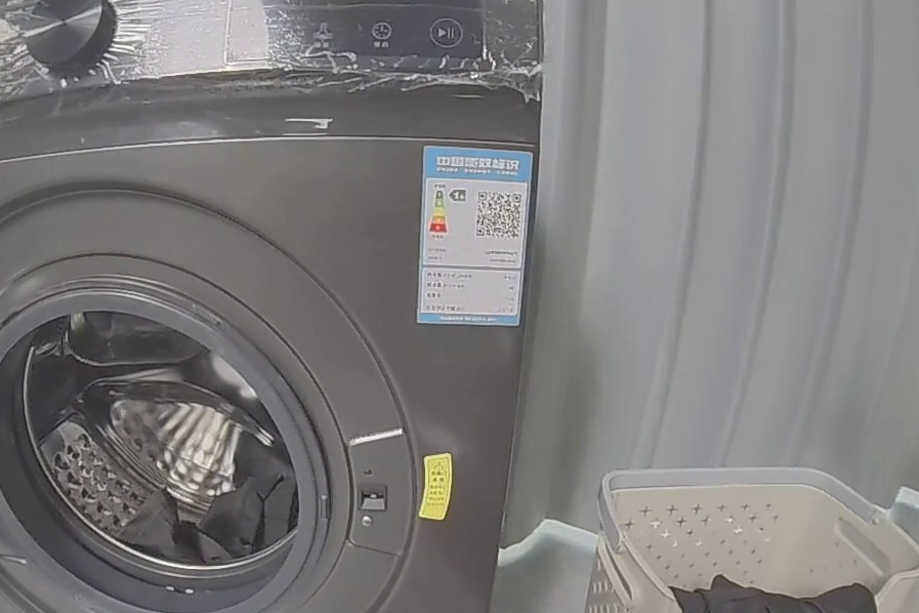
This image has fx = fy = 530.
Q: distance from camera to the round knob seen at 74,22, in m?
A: I'd say 0.262 m.
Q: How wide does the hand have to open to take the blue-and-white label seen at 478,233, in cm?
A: That'd be about 6.6 cm.
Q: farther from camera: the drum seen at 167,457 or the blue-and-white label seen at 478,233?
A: The drum, I'd say.
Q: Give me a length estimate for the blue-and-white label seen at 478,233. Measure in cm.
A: I'd guess 11.0 cm.
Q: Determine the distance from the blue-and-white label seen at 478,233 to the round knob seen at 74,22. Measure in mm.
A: Roughly 289 mm in a straight line.
